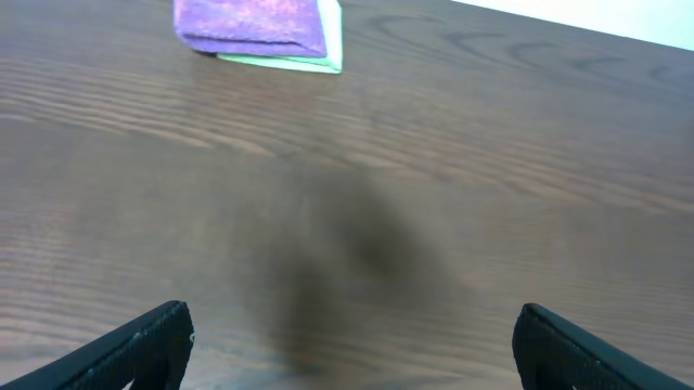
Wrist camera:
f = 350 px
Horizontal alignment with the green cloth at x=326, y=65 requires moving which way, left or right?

left

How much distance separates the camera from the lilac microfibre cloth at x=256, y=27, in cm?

35.2 cm

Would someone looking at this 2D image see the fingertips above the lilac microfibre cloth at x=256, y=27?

no

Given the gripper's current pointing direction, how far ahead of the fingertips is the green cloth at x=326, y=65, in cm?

35.4 cm

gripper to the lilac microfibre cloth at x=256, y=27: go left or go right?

left

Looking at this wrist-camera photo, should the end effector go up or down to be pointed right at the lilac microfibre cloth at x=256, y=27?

up

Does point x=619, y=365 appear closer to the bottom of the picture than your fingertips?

yes

